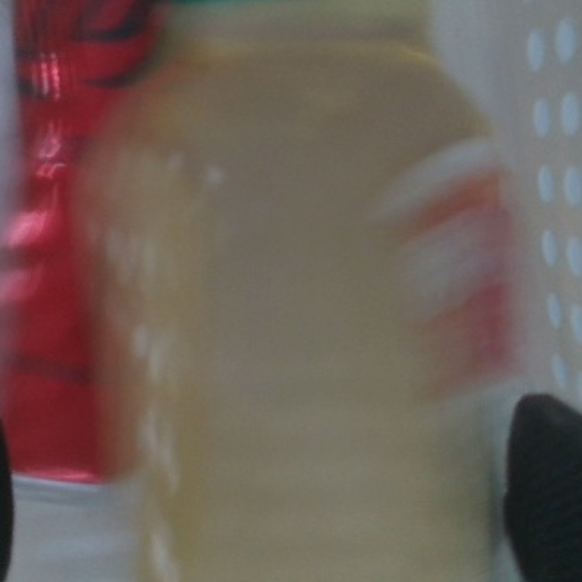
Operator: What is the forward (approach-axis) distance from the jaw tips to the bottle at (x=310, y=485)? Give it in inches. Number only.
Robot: 2.6
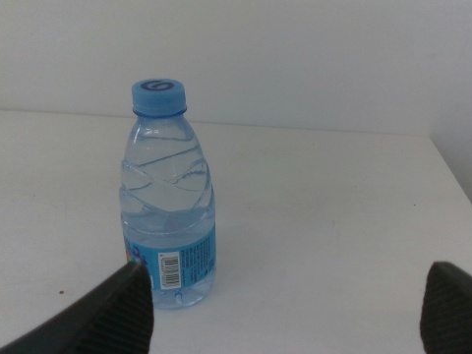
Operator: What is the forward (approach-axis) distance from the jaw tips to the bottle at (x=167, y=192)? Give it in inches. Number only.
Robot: 6.5
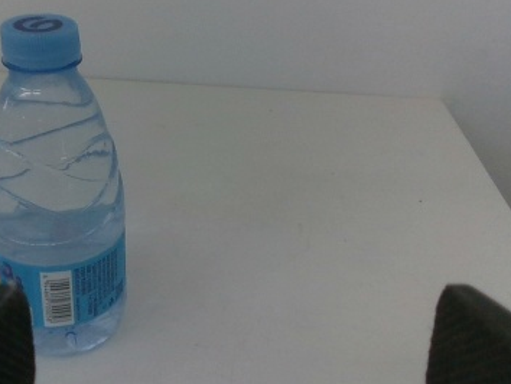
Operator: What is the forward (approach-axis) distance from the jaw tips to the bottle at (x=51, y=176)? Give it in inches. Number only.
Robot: 6.5
